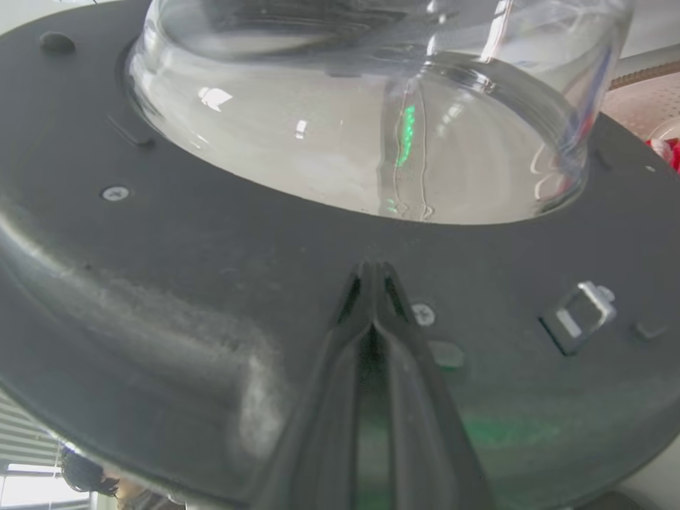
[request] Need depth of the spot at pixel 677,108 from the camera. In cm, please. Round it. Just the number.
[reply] 37
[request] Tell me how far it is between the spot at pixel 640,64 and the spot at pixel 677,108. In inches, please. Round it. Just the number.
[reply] 3
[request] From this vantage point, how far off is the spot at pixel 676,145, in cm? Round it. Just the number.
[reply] 41
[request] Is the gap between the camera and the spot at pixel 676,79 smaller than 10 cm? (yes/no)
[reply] no
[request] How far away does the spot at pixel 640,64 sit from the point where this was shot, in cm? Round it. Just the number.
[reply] 38
